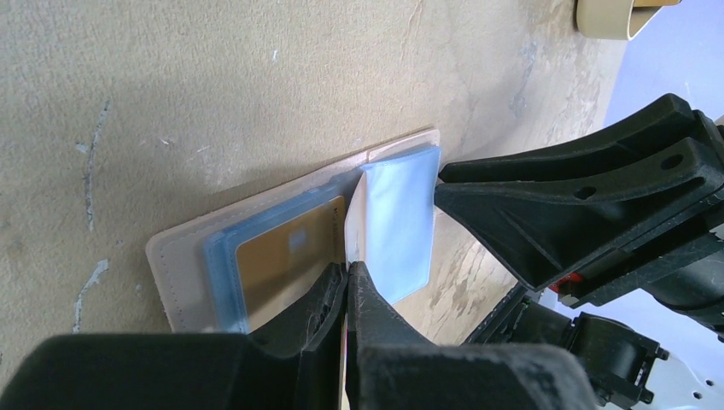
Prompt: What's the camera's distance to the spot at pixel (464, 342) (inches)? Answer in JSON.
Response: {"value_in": 15.2}

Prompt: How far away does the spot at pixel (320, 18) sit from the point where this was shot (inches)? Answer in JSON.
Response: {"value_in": 5.2}

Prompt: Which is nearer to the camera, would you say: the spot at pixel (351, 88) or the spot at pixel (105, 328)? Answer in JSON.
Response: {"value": "spot at pixel (105, 328)"}

